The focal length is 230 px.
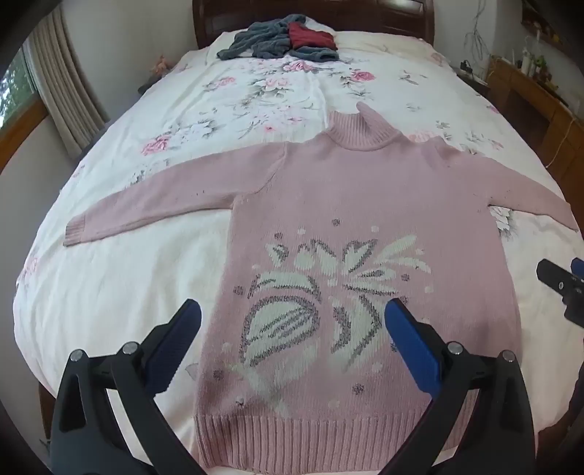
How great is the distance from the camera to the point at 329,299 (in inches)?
9.75

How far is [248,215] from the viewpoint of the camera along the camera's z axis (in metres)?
0.331

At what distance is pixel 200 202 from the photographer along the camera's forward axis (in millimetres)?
348

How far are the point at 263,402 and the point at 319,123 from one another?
52.5 cm

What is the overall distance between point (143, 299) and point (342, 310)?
26.2 centimetres

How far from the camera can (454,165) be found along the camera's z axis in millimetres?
342

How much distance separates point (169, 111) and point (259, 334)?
75.5cm

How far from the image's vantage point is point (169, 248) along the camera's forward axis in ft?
0.990

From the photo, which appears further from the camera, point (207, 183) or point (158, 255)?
point (207, 183)

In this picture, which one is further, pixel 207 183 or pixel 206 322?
pixel 207 183

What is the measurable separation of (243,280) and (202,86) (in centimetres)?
80.9

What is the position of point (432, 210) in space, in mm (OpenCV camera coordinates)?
(220, -47, 303)

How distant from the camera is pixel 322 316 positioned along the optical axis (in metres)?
0.237

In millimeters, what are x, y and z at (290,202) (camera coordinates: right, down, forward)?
(-4, -58, 342)

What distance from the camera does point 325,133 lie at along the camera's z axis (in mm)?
411

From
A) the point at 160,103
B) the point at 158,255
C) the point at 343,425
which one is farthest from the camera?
the point at 160,103

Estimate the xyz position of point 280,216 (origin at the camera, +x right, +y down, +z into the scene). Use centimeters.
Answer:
(-1.9, -3.5, 32.9)

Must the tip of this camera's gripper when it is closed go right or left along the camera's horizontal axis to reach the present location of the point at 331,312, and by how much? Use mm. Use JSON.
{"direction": "right", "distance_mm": 43}

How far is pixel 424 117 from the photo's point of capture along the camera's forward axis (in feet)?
1.447

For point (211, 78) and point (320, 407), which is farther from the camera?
point (211, 78)

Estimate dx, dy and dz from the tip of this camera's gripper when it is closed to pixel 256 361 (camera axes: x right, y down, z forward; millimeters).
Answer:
(-39, 93, 80)

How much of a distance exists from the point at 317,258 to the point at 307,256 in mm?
13

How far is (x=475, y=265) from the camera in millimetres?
239

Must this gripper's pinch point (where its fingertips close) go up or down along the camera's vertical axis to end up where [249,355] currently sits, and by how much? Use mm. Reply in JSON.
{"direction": "down", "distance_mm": 89}

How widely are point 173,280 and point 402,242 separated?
319mm

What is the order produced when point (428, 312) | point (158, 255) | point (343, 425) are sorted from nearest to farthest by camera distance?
point (343, 425) → point (428, 312) → point (158, 255)

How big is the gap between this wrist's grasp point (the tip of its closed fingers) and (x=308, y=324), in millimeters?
117
